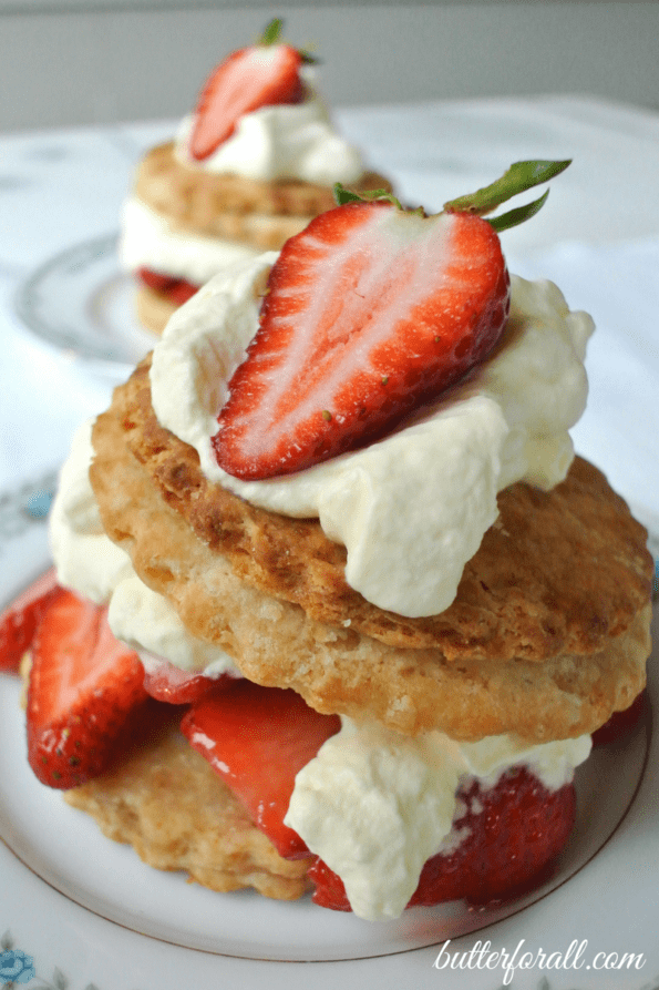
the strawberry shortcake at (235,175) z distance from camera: 0.379m
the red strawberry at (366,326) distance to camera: 0.186m
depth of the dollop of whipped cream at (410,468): 0.177m
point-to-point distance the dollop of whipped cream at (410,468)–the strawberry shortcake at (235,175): 0.220m
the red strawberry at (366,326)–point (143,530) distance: 0.039m
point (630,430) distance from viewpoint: 0.336m
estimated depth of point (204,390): 0.190m
